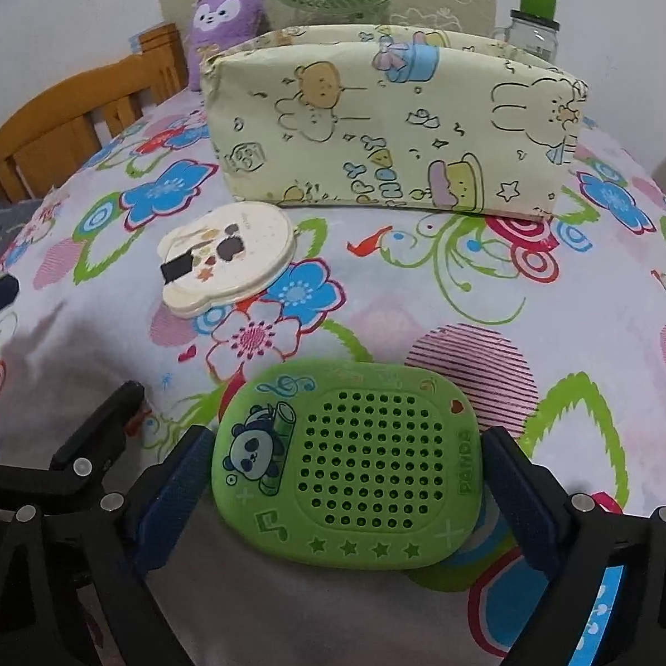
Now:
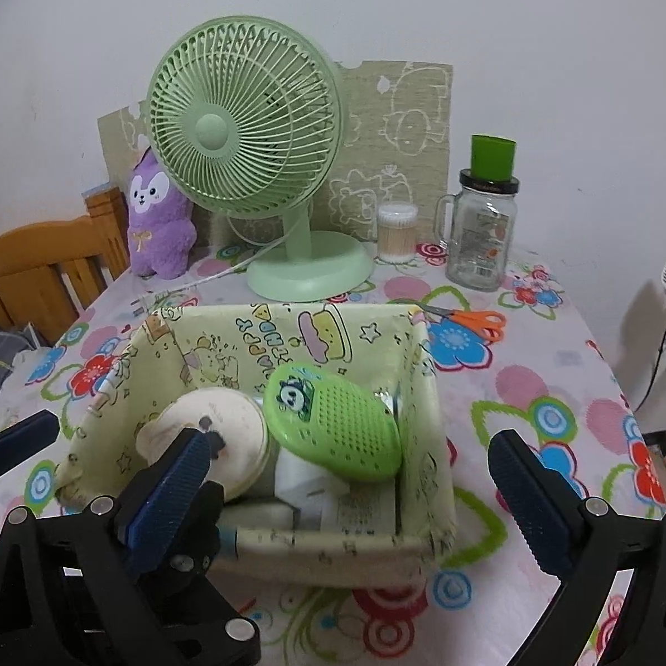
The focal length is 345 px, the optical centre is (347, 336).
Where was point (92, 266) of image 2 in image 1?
[134, 105]
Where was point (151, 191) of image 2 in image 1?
[221, 13]
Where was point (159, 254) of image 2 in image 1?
hidden
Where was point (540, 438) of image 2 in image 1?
[600, 175]
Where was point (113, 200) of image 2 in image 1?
[170, 33]
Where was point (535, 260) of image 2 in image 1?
hidden
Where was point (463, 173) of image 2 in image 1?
[514, 10]
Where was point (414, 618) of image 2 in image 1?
[551, 250]
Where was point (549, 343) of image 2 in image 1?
[591, 138]
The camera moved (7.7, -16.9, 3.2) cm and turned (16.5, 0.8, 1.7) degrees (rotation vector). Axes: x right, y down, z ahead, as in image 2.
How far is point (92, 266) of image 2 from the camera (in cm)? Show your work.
Match in image 1: (134, 105)
Lens distortion: too large to triangulate
Depth ≈ 58.0 cm
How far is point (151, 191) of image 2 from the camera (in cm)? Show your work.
Match in image 1: (221, 13)
Lens distortion: too large to triangulate
Depth ≈ 41.8 cm
